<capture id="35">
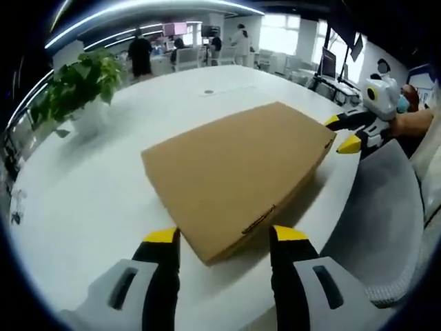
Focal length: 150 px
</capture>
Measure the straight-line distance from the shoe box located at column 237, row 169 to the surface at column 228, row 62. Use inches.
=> 138.2 inches
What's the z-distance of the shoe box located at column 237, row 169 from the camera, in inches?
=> 5.8 inches
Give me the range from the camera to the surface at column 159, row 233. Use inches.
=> 3.6 inches
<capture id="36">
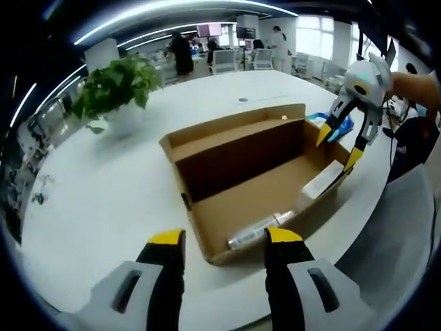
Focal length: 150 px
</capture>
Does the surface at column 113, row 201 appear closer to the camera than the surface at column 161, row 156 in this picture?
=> yep
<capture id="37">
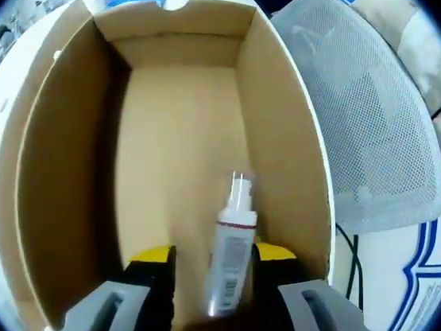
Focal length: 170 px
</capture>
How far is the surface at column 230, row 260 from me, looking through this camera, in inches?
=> 3.9 inches
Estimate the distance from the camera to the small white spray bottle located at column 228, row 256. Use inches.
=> 3.9 inches
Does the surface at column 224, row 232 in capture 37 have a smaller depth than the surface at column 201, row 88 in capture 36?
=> yep
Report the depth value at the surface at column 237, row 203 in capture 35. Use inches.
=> 4.8 inches
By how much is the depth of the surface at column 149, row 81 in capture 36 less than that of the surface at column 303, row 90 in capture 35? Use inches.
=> 11.5 inches
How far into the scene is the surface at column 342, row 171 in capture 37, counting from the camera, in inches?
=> 7.3 inches
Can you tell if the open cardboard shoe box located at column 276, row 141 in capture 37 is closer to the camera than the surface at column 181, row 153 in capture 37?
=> yep
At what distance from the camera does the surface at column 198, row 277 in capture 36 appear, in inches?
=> 6.8 inches
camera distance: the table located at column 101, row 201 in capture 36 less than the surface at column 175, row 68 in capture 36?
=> yep
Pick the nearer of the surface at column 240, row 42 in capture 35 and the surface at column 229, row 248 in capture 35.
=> the surface at column 229, row 248 in capture 35
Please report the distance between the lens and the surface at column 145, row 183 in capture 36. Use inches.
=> 12.2 inches
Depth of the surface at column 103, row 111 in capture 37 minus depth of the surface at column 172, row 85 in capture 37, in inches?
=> -1.3 inches
